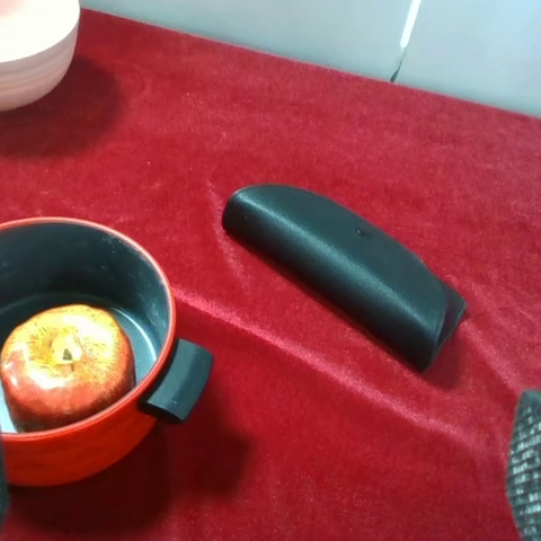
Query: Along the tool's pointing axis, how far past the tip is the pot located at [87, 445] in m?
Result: 0.188 m
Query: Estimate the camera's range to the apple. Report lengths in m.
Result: 0.348 m
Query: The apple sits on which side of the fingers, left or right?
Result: left
